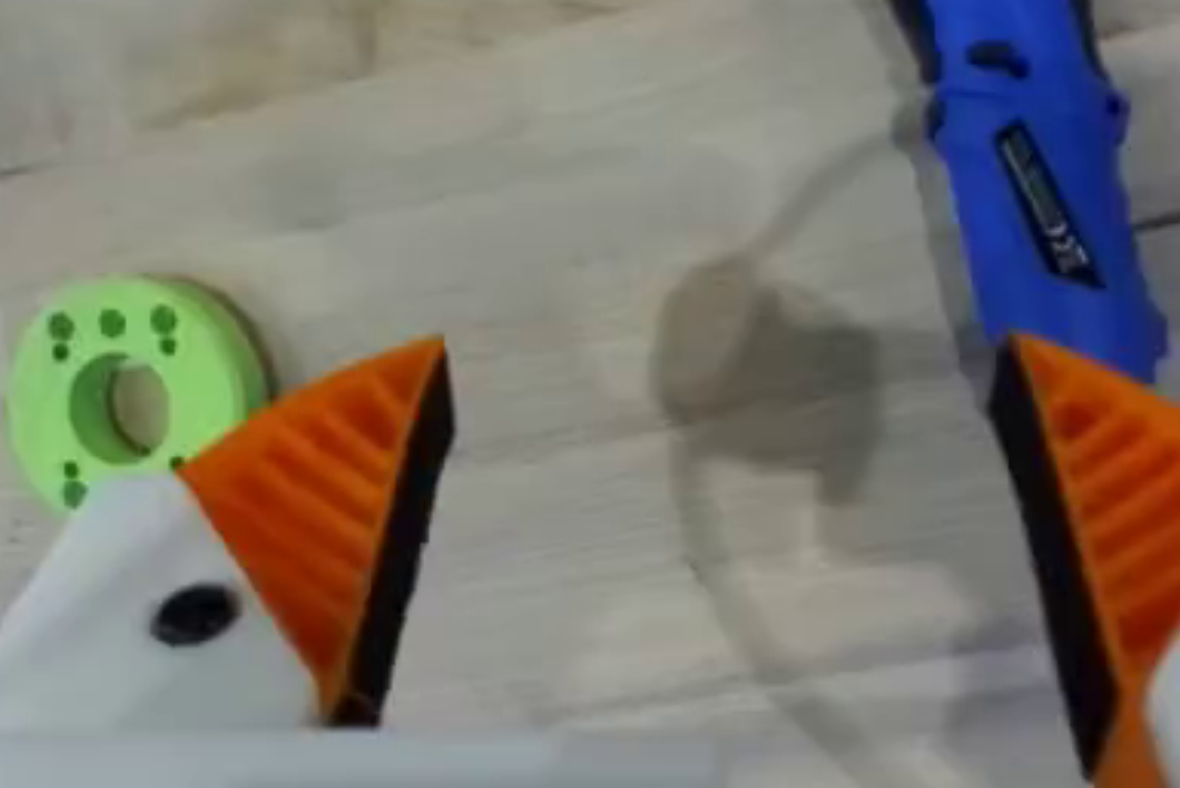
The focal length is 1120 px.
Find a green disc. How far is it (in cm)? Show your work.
Position in the image: (121, 323)
Opposite edges: (9, 422), (243, 329)
Size in pixels = sqrt((243 - 9)**2 + (422 - 329)**2) = 252 px
True size ~ 8.8 cm
Distance from the camera = focal length * true size / size in pixels = 1120 * 8.8 / 252 = 39.1 cm
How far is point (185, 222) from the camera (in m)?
0.394
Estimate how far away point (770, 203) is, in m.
0.361
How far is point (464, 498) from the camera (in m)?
0.380
